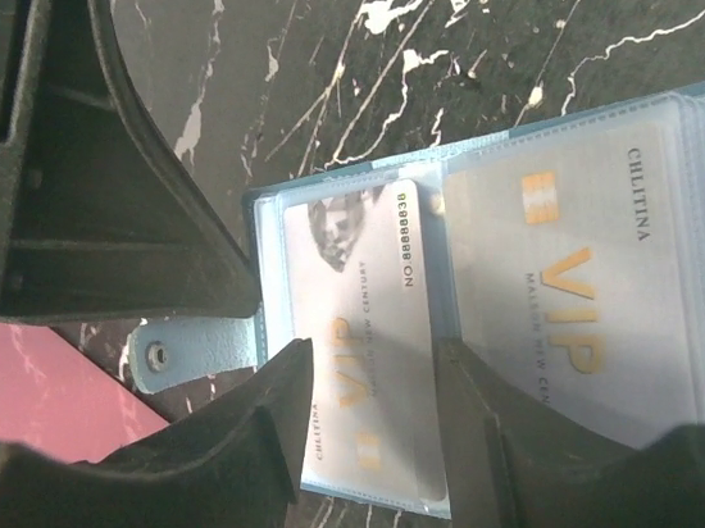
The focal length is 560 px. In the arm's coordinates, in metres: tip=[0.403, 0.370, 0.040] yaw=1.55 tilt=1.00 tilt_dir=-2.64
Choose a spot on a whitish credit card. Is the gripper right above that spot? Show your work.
Whitish credit card: at (359, 309)
Spot straight below the gripper: (373, 338)
Gap right in the picture ≈ -0.004 m
Gap up in the picture ≈ 0.008 m
Picture right, in the arm's axes = (cos(yaw), sin(yaw)) = (cos(1.55), sin(1.55)) = (0.021, 1.000)
Picture up, in the arm's axes = (-sin(yaw), cos(yaw)) = (-1.000, 0.021)
Move = gap right · picture right + gap up · picture up = -0.004 · (0.021, 1.000) + 0.008 · (-1.000, 0.021) = (-0.008, -0.004) m
Goal = tip + move = (0.403, 0.370) + (-0.008, -0.004) = (0.395, 0.366) m
Length of the move = √((-0.008)² + (-0.004)²) = 0.009 m
Lined up (within 0.02 m)? 0.009 < 0.02, so yes
